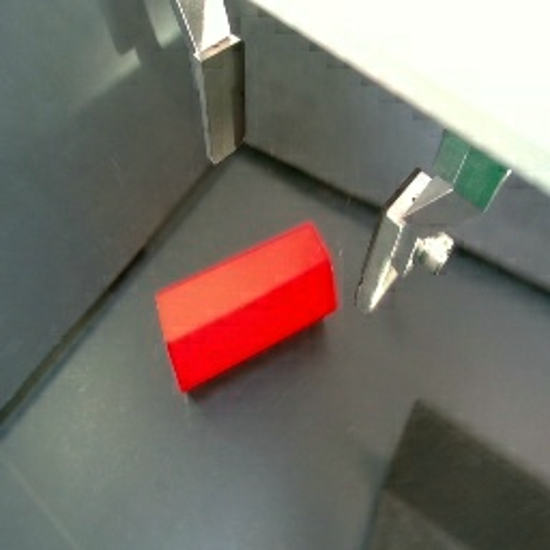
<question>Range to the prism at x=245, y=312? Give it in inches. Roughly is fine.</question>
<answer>7 in</answer>
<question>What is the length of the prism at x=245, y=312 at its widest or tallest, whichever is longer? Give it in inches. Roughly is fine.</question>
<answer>4 in</answer>
